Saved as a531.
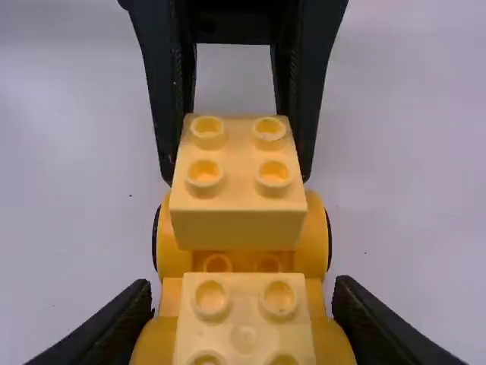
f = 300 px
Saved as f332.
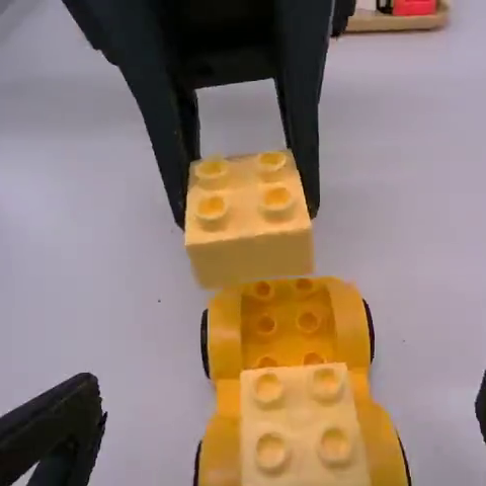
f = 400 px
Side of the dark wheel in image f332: right.
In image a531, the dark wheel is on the left.
